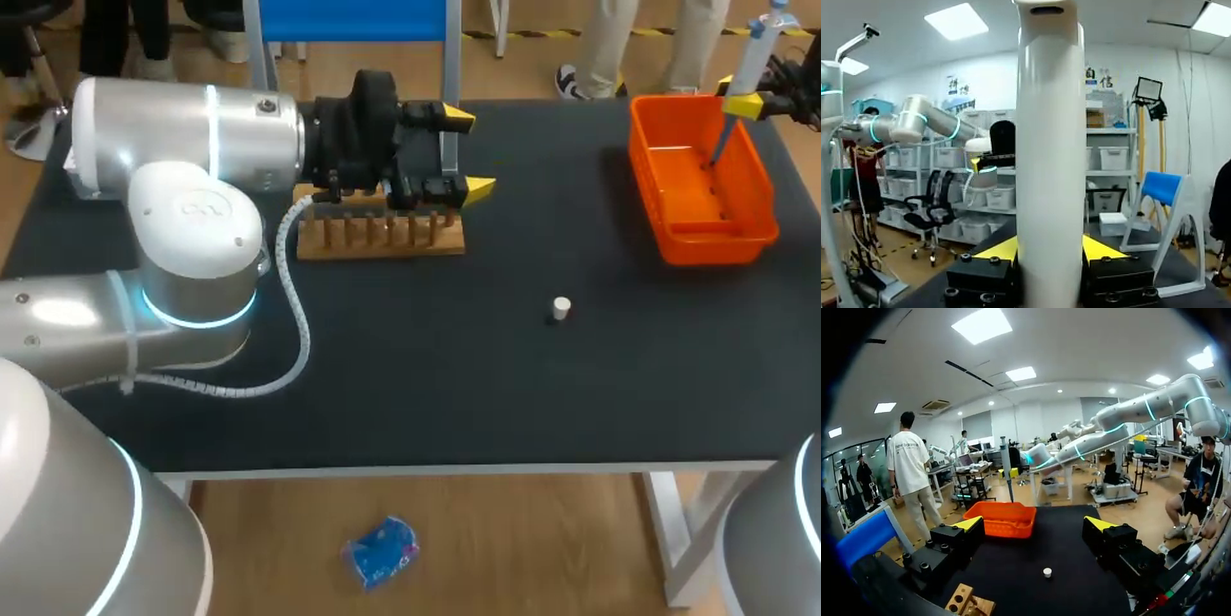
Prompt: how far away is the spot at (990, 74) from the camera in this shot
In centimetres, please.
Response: 302 centimeters.

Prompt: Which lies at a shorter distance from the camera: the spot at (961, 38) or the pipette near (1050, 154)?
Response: The pipette near (1050, 154).

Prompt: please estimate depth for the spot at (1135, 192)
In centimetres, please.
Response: 214 centimeters.

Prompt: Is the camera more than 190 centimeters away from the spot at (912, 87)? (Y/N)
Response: Y.

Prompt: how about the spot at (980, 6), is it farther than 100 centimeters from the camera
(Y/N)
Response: Y.

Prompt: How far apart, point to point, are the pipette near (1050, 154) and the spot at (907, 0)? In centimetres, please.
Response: 259 centimeters.

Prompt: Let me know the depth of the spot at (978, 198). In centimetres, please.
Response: 239 centimeters.

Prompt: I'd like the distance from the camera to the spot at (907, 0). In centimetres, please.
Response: 166 centimeters.

